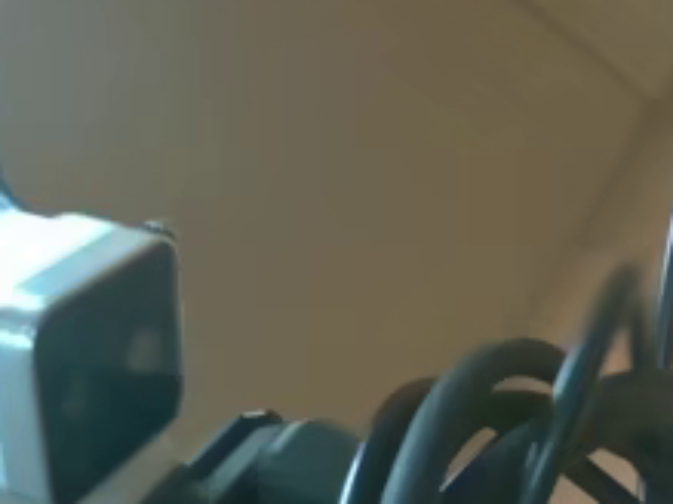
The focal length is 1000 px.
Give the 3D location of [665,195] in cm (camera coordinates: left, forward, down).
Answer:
(-28.7, 86.8, -4.9)

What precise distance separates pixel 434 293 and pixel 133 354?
0.783 m

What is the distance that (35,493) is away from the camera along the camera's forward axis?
182 mm

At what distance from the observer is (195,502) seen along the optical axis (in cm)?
20.2

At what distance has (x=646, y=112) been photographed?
3.206 feet

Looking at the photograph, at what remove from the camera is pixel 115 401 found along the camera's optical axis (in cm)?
19.2

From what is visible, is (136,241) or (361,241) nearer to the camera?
(136,241)

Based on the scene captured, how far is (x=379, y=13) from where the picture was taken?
946 mm

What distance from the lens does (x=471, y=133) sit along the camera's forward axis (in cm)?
96.2

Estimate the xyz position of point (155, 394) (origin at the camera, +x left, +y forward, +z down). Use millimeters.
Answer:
(37, 204, 30)

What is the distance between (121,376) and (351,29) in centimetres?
78.9

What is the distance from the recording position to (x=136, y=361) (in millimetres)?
196

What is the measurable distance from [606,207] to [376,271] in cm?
22.9

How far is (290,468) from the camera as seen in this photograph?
20.5cm

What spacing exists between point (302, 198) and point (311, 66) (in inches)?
4.86

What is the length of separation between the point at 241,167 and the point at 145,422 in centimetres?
75.0

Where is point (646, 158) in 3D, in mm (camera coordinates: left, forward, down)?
(-293, 941, -87)

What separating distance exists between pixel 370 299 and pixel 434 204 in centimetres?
11.0

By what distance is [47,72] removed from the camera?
3.027 feet
